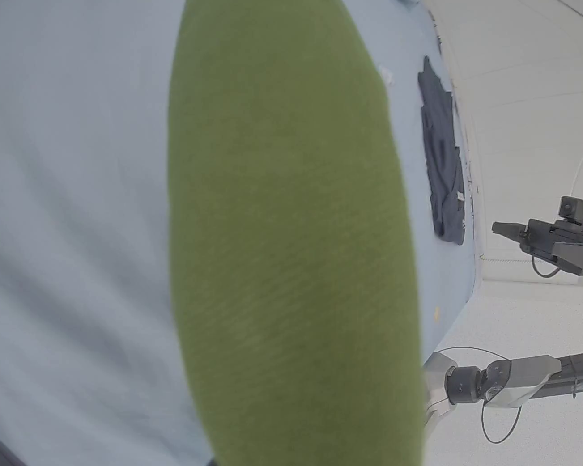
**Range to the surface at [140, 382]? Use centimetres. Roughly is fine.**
12 cm

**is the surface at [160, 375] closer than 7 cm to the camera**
Nope

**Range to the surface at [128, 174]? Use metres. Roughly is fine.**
0.13 m

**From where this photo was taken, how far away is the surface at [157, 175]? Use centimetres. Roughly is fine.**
14 cm

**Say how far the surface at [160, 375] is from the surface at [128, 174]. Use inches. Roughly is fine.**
5 in

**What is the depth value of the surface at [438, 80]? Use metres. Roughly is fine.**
0.54 m

